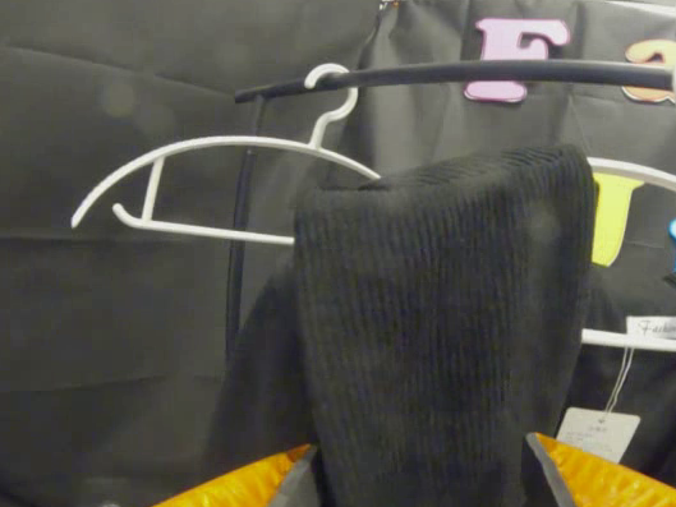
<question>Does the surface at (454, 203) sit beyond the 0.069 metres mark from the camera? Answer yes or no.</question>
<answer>yes</answer>
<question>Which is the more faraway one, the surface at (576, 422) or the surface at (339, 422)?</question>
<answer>surface at (576, 422)</answer>
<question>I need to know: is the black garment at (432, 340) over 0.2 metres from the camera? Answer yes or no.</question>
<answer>no</answer>
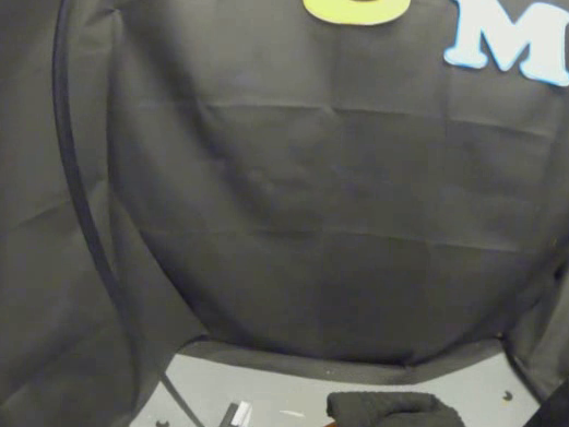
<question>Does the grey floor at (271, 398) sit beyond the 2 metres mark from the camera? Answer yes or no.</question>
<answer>no</answer>
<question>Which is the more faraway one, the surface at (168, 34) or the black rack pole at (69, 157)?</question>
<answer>surface at (168, 34)</answer>
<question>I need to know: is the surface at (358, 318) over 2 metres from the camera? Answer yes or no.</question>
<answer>no</answer>
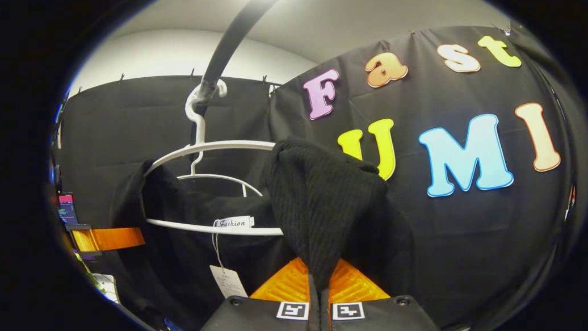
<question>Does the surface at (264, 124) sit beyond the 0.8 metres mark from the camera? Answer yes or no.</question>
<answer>yes</answer>
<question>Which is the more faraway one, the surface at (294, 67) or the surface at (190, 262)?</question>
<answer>surface at (294, 67)</answer>
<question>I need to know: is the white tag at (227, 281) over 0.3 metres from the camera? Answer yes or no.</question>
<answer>no</answer>
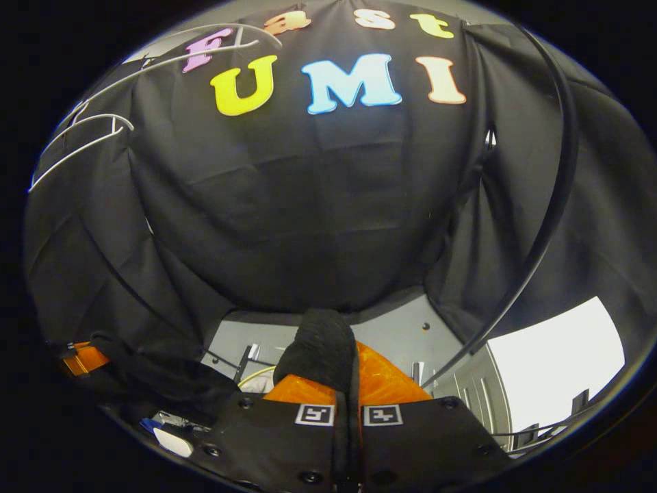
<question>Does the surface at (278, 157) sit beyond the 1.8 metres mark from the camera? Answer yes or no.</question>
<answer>no</answer>
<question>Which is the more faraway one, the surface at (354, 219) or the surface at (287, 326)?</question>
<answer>surface at (287, 326)</answer>
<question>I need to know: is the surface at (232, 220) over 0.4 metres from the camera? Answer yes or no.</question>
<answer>yes</answer>
